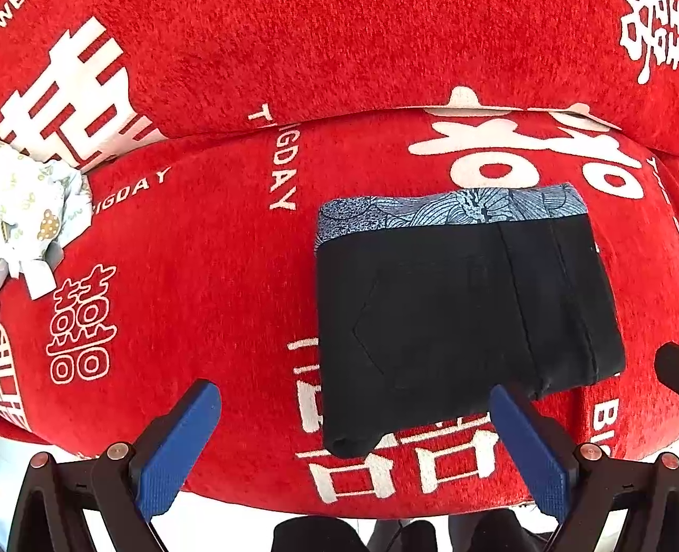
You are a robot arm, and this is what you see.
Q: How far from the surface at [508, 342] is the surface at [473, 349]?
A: 3.1 centimetres.
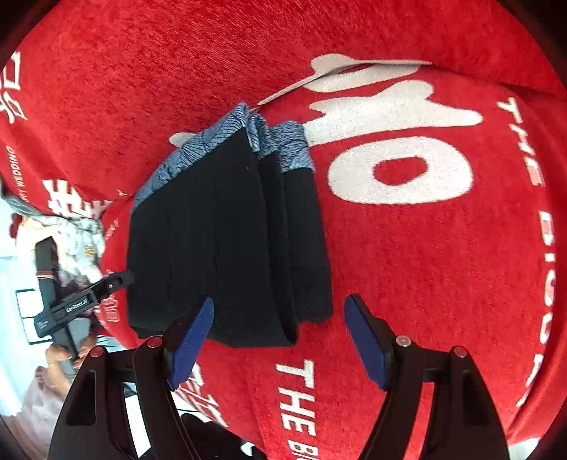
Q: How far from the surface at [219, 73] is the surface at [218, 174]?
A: 10.5 centimetres.
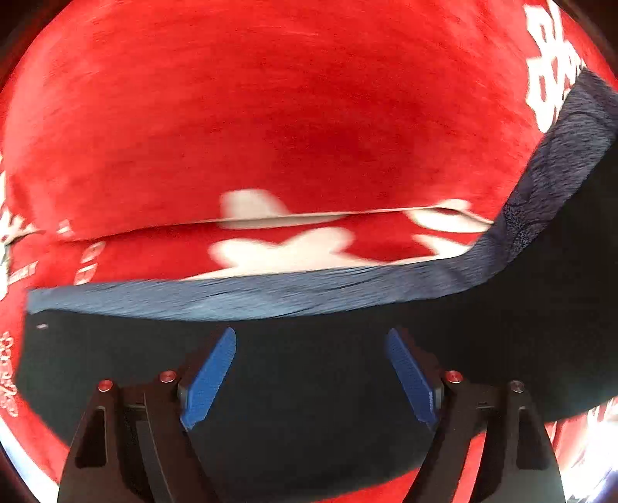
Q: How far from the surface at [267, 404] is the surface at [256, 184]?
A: 16.1 centimetres.
